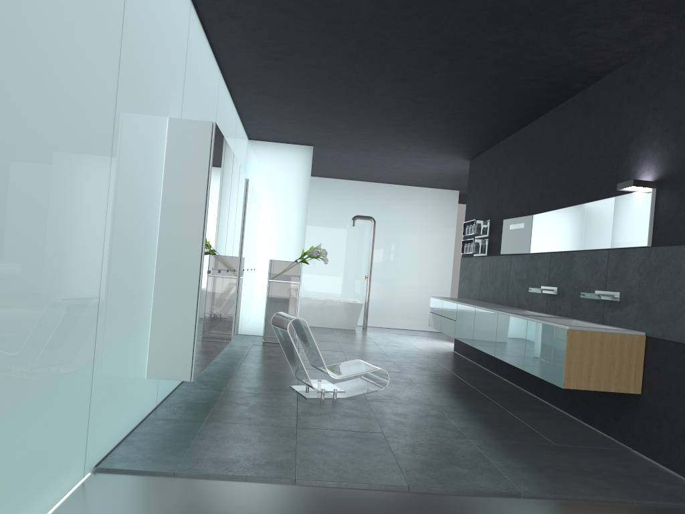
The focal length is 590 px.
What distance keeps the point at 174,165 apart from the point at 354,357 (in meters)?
5.49

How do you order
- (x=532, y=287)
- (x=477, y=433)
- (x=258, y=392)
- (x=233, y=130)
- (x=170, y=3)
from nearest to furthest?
(x=170, y=3)
(x=477, y=433)
(x=258, y=392)
(x=532, y=287)
(x=233, y=130)

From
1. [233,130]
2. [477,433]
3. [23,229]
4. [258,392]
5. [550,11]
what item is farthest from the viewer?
[233,130]

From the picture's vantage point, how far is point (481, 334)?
771cm

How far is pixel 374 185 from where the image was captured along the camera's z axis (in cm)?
1551

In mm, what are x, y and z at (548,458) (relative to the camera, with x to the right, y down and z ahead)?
(1718, 1566, 4937)

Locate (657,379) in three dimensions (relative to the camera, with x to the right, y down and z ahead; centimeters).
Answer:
(273, 95, 515)

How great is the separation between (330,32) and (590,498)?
15.6 feet

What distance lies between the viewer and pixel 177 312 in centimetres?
502

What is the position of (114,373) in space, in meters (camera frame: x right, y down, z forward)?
(-1.58, 0.71, 4.10)

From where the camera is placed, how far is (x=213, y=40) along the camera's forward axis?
255 inches

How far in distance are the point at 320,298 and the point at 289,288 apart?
3.77 m

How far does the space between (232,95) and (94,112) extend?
18.0 ft

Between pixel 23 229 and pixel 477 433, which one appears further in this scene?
pixel 477 433

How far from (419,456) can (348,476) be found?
82cm

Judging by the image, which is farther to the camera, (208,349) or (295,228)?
(295,228)

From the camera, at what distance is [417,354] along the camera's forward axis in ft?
35.5

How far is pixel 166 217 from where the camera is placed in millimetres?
5012

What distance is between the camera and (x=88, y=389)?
11.9 feet

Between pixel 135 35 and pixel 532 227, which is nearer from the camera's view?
pixel 135 35

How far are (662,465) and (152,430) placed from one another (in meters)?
4.23

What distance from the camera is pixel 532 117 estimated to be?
8.36 meters

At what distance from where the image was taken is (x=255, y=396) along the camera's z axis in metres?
6.28
